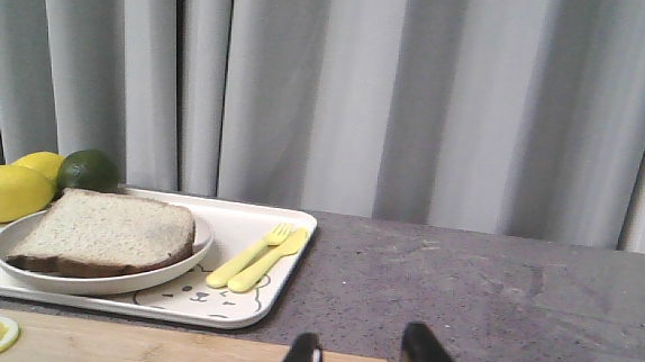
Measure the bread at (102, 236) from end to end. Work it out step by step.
Real size ~ 13.6 cm
Edges: (37, 228), (192, 247)
Size in the image = sqrt((192 - 37)**2 + (247 - 228)**2) = 156 px
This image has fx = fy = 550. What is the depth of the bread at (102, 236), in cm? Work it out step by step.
Distance from the camera = focal length * real size / size in the image = 550 * 13.6 / 156 = 47.9 cm
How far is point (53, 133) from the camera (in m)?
0.818
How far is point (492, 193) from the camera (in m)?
0.735
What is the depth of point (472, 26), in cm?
67.8
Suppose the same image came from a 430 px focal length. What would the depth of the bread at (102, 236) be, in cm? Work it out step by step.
Distance from the camera = focal length * real size / size in the image = 430 * 13.6 / 156 = 37.5 cm
